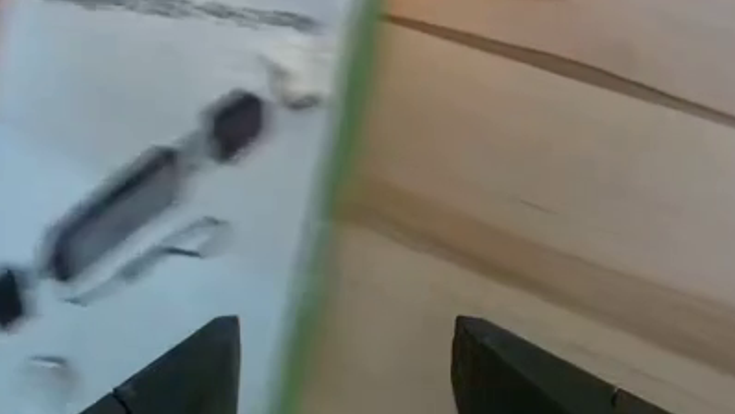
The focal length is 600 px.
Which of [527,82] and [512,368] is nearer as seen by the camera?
[512,368]

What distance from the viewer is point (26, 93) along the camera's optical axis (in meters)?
0.128

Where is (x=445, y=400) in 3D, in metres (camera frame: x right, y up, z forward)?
(0.015, -0.039, 0.120)

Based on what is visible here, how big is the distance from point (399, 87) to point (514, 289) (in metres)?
0.048

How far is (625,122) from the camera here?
0.407 ft

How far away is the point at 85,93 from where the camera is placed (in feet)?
0.412

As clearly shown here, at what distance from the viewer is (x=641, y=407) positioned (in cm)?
7.5

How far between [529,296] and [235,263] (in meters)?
0.058

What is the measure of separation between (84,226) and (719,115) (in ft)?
0.417

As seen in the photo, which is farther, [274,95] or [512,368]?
[274,95]

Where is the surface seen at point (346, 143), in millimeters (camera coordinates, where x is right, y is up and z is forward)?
(-5, 13, 130)

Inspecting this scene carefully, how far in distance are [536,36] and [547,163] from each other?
0.027m

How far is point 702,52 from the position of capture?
12.4 centimetres

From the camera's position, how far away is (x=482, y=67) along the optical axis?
13.0cm

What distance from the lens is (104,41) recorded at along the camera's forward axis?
5.02 inches

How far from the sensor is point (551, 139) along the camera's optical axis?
12.6 centimetres

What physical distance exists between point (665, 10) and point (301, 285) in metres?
0.090

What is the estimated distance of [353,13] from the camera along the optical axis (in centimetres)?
12.4

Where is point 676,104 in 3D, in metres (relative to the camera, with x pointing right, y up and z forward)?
(0.059, 0.019, 0.123)

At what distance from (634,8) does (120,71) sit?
0.105 meters
